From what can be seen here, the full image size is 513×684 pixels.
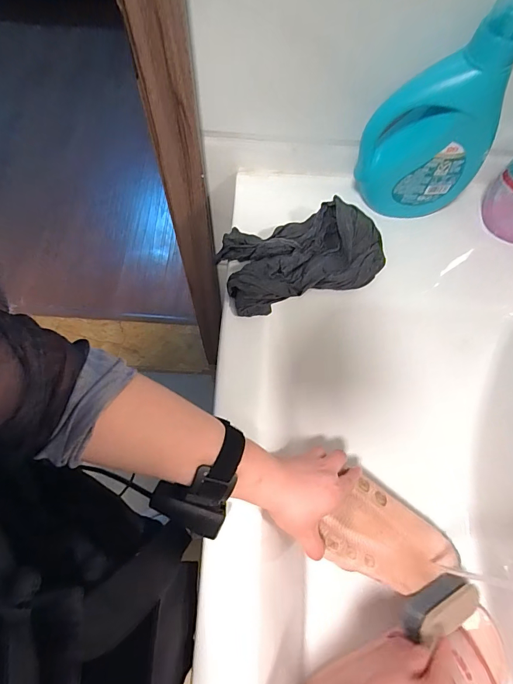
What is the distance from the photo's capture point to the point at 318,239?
48.2cm

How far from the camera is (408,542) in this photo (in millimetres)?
464

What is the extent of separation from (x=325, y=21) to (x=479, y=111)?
18.6 centimetres

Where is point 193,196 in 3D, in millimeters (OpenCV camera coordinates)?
(-99, -227, 588)

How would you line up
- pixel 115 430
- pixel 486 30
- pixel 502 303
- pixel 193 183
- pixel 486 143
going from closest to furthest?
pixel 115 430, pixel 486 30, pixel 486 143, pixel 502 303, pixel 193 183

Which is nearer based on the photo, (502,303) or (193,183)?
(502,303)

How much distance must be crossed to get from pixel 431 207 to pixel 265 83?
0.27 m

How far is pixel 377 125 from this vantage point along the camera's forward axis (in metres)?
0.42

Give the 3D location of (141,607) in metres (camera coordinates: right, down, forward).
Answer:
(-0.075, 0.172, 0.245)

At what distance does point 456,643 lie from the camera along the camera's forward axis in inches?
16.87

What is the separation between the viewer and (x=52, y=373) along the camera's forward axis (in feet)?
0.83

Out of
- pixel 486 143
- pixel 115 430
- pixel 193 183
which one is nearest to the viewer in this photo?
pixel 115 430

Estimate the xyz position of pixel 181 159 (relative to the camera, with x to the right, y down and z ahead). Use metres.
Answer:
(-0.106, -0.258, 0.535)

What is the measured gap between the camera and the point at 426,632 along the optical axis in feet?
1.33

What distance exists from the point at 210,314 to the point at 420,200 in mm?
440

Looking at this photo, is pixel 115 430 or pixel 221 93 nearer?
pixel 115 430

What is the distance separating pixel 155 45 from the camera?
1.346ft

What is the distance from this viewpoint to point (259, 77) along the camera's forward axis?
1.347ft

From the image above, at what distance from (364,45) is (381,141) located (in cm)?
10.7

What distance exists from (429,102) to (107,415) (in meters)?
0.43

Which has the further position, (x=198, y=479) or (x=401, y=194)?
(x=401, y=194)

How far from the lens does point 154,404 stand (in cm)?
29.2

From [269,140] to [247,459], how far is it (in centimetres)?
41.3
